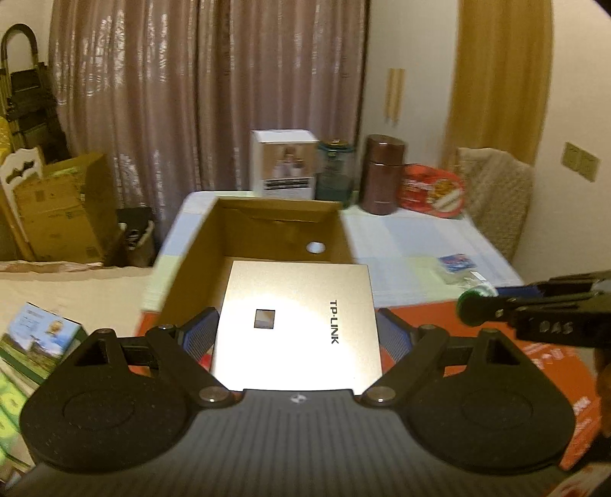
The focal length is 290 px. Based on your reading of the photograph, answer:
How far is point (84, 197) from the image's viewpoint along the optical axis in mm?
833

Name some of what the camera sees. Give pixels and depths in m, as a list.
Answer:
- open cardboard box (199, 245): 0.389 m
- flat silver TP-LINK box (297, 306): 0.152 m

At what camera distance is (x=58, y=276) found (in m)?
0.81

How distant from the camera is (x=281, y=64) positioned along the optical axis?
1276 mm

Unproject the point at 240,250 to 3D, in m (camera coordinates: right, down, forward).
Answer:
(-0.112, 0.014, 0.540)

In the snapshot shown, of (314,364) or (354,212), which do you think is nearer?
(314,364)

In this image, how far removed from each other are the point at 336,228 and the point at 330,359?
360mm

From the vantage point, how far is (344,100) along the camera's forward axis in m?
1.46

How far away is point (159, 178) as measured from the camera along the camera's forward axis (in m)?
1.55

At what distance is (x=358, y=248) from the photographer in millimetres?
603

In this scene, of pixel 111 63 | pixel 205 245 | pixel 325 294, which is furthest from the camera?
pixel 111 63

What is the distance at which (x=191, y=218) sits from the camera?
2.175 ft

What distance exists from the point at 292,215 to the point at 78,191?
0.87 metres

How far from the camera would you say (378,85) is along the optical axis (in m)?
1.18

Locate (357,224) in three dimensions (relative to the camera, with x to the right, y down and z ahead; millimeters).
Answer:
(144, -45, 687)

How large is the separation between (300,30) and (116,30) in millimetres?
1028

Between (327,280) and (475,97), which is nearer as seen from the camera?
(327,280)

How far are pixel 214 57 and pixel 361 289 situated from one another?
1465 millimetres
